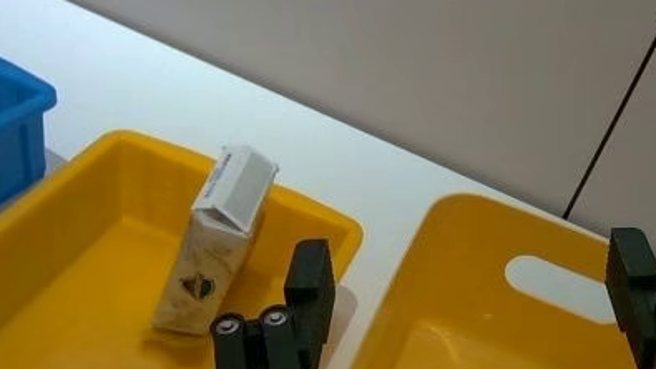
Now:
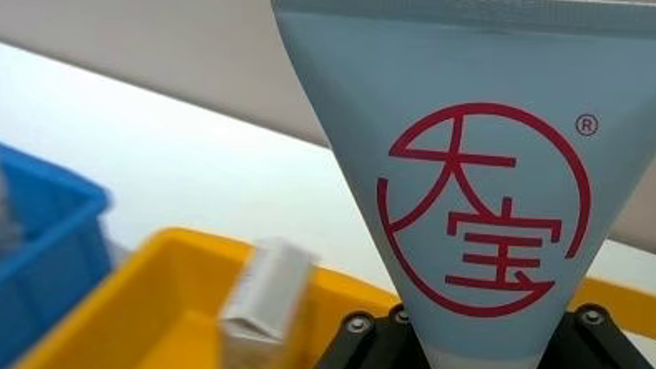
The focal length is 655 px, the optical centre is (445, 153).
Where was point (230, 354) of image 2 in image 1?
[194, 243]
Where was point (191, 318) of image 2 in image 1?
[129, 224]
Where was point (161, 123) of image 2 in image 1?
[92, 40]
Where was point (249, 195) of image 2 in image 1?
[185, 119]
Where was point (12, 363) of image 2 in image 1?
out of view
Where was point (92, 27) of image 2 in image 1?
out of view
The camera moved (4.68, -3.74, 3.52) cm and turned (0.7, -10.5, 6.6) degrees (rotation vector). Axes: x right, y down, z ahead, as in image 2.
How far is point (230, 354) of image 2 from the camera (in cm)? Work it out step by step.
Match in image 1: (194, 243)
Lens distortion: small
Without the rotation = (194, 243) rotated by (-0.7, 10.5, -6.6) degrees = (335, 267)
Parallax in x = 335 - 230 = 105 px
Pixels from centre = 335 - 445 = -110 px
Depth = (focal length × move right - pixels from centre × move ahead) / parallax = (655 × 4.68 - (-110) × 3.52) / 105 = (3065.4 - (-387.2)) / 105 = 3452.6 / 105 = 32.9 cm
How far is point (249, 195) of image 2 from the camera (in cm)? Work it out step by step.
Match in image 1: (185, 119)
Lens distortion: small
Without the rotation = (185, 119) rotated by (-0.7, 10.5, -6.6) degrees = (314, 150)
Parallax in x = 314 - 249 = 65 px
Pixels from centre = 314 - 445 = -131 px
Depth = (focal length × move right - pixels from centre × move ahead) / parallax = (655 × 4.68 - (-131) × 3.52) / 65 = (3065.4 - (-461.12)) / 65 = 3526.52 / 65 = 54.3 cm
